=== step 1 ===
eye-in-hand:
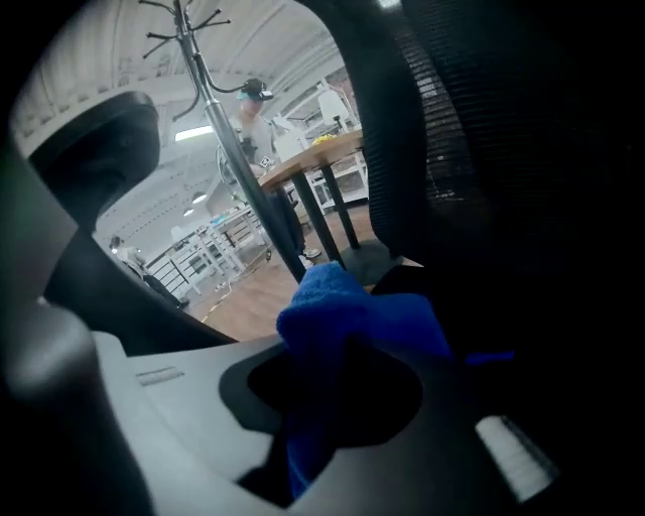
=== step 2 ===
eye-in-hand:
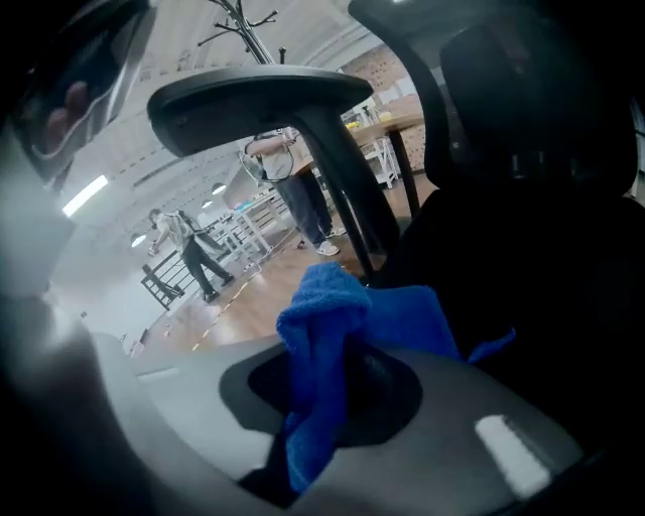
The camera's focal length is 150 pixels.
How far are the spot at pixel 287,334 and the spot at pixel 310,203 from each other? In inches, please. 47.9
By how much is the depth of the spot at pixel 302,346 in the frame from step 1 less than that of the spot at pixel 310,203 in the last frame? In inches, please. 43.8
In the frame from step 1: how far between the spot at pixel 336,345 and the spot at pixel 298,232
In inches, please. 51.9
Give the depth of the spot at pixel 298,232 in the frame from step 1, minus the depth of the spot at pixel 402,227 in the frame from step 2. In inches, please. 11.7
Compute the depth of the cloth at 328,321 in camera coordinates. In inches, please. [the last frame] 3.4
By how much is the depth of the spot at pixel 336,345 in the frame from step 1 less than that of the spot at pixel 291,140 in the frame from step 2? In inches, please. 29.0
